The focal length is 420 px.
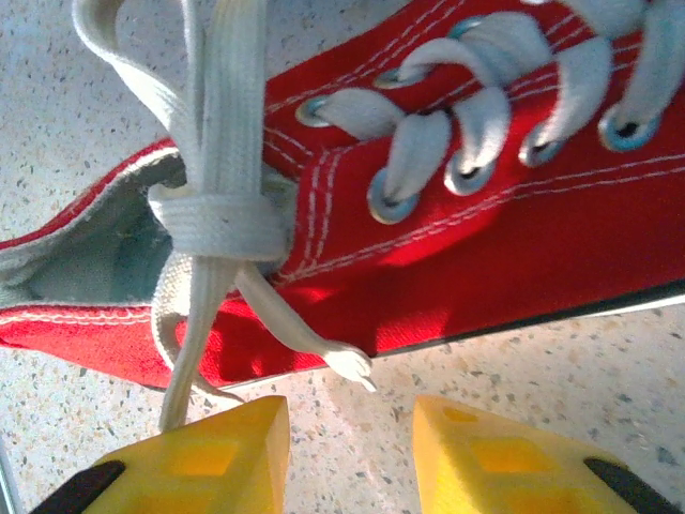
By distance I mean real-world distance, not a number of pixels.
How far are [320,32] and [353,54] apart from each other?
7.1 cm

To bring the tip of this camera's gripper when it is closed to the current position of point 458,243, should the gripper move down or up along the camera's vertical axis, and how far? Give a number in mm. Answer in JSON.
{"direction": "up", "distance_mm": 38}

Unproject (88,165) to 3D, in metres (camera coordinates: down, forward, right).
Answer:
(-0.042, 0.184, -0.113)

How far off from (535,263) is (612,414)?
52 millimetres

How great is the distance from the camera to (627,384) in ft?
0.335

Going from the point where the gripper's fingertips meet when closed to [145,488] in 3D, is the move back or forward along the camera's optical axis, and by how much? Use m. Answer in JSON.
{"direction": "back", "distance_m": 0.035}

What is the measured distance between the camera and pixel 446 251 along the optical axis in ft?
0.270

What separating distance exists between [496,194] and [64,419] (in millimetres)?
196

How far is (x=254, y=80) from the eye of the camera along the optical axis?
6.5cm

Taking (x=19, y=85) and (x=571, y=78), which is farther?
(x=19, y=85)

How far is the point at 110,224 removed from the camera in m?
0.100

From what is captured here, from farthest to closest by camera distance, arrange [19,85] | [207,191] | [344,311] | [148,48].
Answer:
[19,85] → [148,48] → [344,311] → [207,191]

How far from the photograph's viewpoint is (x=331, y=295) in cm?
8.6

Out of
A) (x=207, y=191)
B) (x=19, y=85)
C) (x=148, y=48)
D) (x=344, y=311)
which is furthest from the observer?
(x=19, y=85)

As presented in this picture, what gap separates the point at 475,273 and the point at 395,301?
0.017 m

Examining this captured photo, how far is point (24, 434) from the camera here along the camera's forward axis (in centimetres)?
18.7

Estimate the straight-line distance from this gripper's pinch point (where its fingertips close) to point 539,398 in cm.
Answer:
5.3

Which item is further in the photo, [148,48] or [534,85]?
[148,48]

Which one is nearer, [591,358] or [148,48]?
[591,358]

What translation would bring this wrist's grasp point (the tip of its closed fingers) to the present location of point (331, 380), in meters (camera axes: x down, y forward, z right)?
(0.003, 0.039, -0.005)

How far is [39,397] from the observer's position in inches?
7.29

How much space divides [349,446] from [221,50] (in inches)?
4.40

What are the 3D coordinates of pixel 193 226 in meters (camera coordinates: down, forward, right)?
(-0.005, 0.065, -0.023)

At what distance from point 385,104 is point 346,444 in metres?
0.102

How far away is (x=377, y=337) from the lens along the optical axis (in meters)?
0.091

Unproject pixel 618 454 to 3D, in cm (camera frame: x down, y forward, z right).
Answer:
(4.7, 10.2, 6.7)

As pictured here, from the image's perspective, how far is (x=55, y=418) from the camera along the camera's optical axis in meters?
0.180
